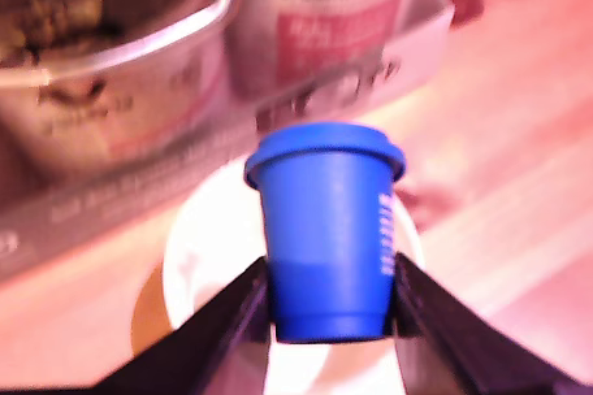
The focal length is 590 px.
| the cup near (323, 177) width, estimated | 1 inch |
